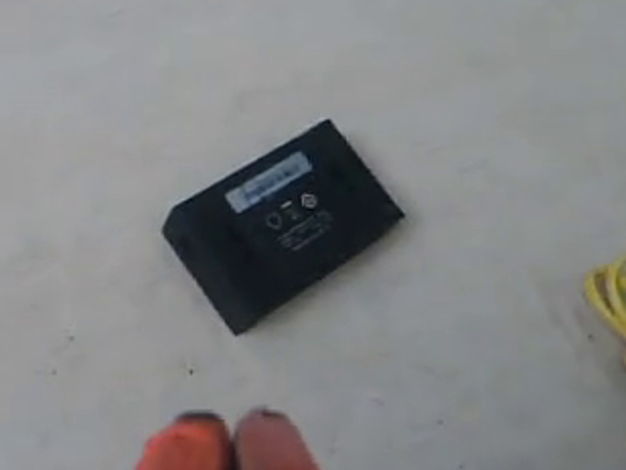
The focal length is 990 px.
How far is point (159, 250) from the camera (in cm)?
40.2
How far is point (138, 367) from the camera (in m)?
0.38
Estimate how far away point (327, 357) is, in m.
0.40
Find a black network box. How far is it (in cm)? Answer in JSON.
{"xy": [262, 233], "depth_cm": 38.4}
